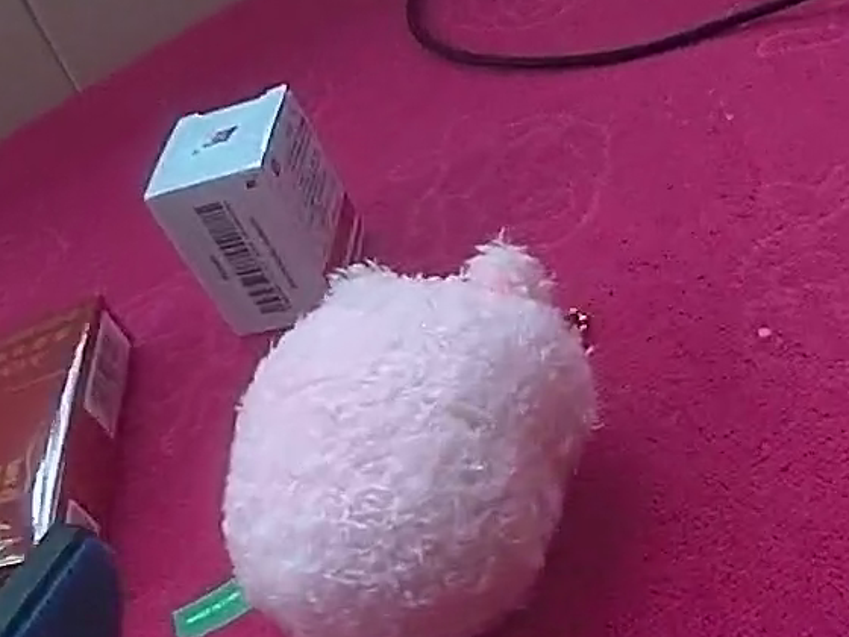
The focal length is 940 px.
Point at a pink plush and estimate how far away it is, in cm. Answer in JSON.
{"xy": [416, 425], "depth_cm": 14.2}
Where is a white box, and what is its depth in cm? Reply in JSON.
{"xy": [247, 199], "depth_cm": 20.7}
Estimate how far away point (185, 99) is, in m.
0.358
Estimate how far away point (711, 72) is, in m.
0.260
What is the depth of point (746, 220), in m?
0.214
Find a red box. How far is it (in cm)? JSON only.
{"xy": [29, 433], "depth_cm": 20.2}
